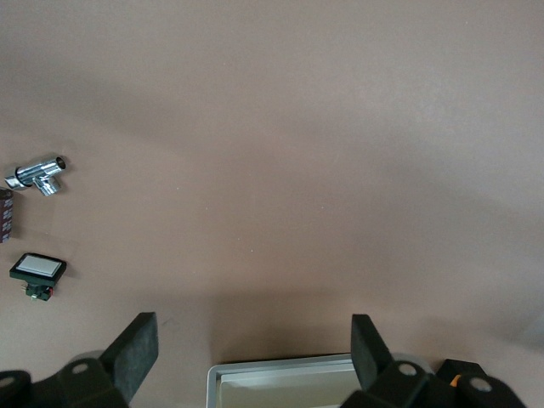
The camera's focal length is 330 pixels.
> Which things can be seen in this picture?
A chrome pipe fitting, a partly visible dark cylindrical object, a small black part with a pale rectangular top, a grey-rimmed tray and black gripper fingers.
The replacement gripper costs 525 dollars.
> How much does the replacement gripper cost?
The replacement gripper costs 525 dollars.
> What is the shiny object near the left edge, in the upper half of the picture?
A chrome T-shaped pipe fitting
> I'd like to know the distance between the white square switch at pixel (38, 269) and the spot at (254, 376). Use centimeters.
34.0 cm
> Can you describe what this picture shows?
A robot gripper's black fingers reach in from the bottom over a plain beige surface with a few small objects at the left and a grey-rimmed tray at the bottom.
